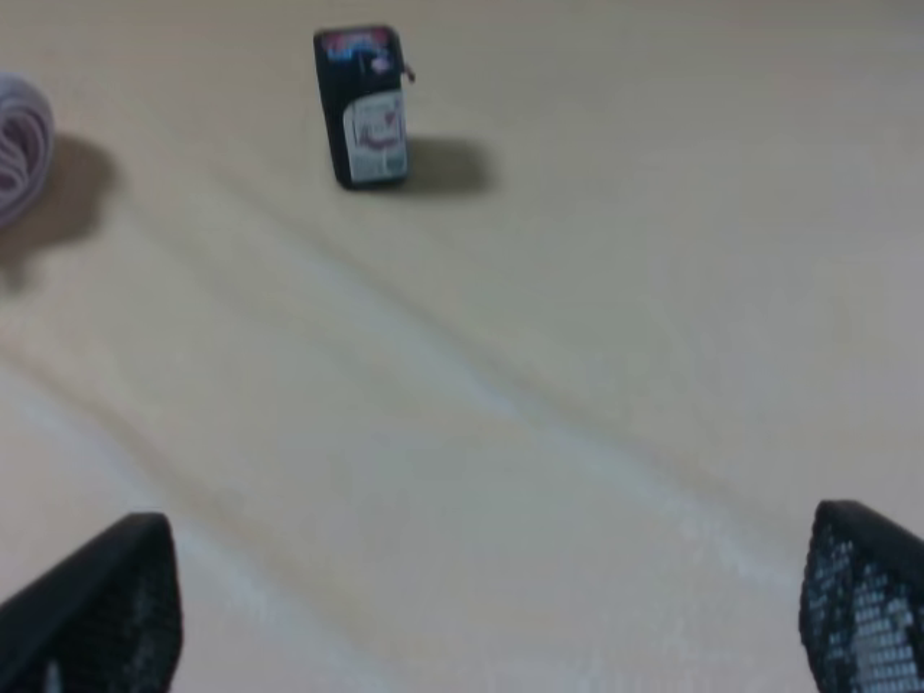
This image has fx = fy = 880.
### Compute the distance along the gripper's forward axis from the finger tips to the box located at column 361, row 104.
0.365 metres

